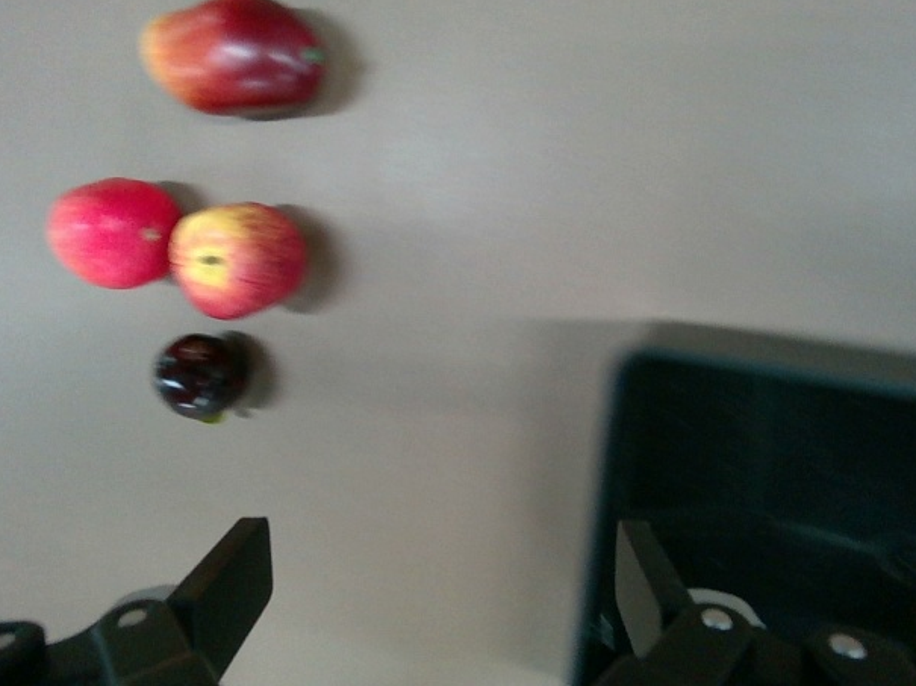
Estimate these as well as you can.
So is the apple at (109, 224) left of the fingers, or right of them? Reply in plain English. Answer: Left, no doubt.
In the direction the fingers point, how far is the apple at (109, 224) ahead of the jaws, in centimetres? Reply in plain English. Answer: 21.3 cm or so.
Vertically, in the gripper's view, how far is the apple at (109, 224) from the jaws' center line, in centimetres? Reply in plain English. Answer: The apple at (109, 224) is 11.0 cm up.
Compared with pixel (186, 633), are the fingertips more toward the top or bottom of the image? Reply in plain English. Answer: The fingertips are nearer the top of the image than pixel (186, 633).
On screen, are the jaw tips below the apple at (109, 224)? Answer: Yes.
